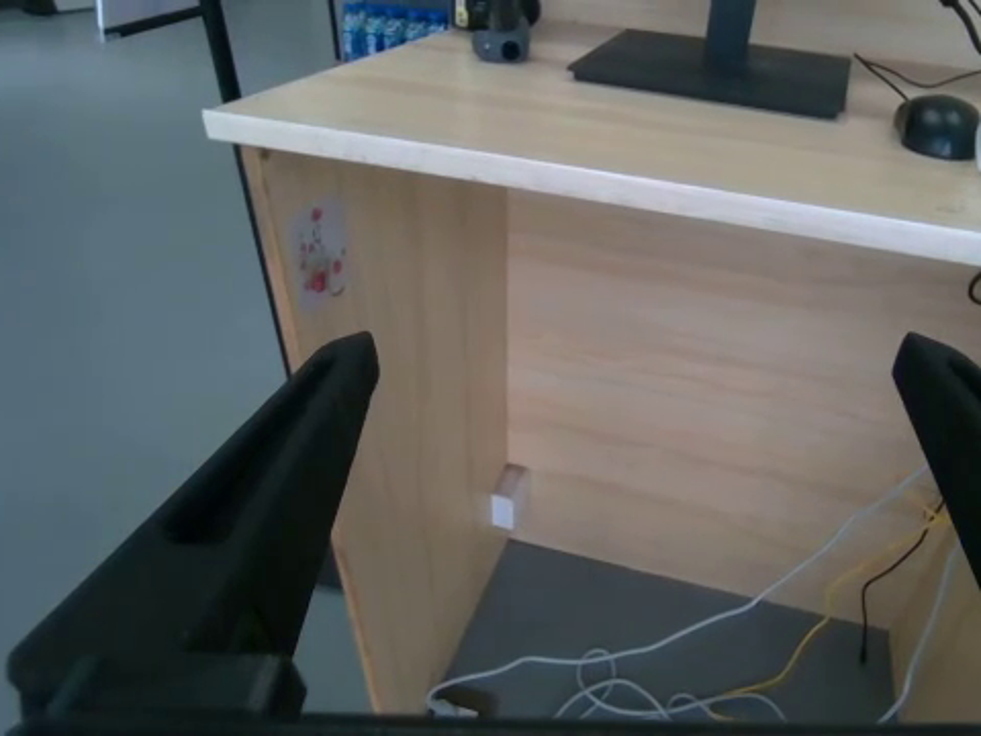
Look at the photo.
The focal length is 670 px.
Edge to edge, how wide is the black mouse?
0.053 m
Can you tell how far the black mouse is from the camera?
0.443 m
